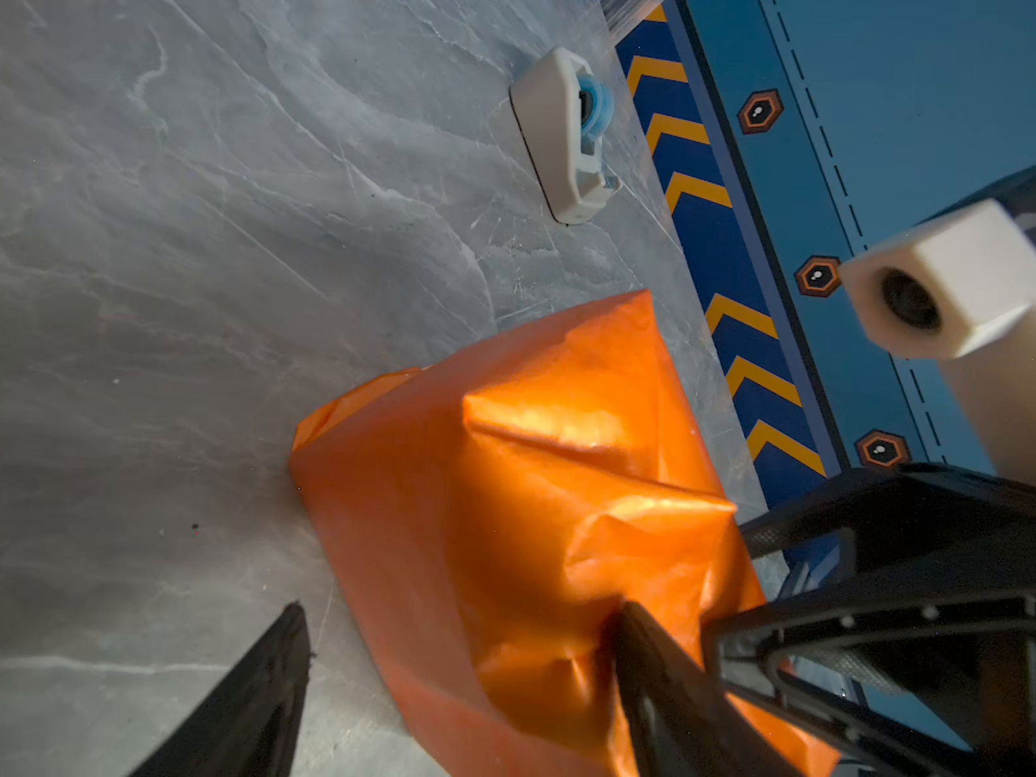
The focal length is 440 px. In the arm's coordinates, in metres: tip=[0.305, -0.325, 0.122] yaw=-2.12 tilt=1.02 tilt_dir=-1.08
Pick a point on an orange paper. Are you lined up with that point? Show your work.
Orange paper: at (511, 487)
Spot straight below the gripper: (285, 599)
Gap right in the picture ≈ -0.001 m
Gap up in the picture ≈ 0.027 m
Picture right, in the arm's axes = (cos(yaw), sin(yaw)) = (cos(-2.12), sin(-2.12)) = (-0.522, -0.853)
Picture up, in the arm's axes = (-sin(yaw), cos(yaw)) = (0.853, -0.522)
Move = gap right · picture right + gap up · picture up = -0.001 · (-0.522, -0.853) + 0.027 · (0.853, -0.522) = (0.024, -0.013) m
New position = tip + move = (0.305, -0.325) + (0.024, -0.013) = (0.329, -0.338) m
Length of the move = √(0.024² + (-0.013)²) = 0.027 m
Lined up (within 0.02 m)? 0.027 ≥ 0.02, so no
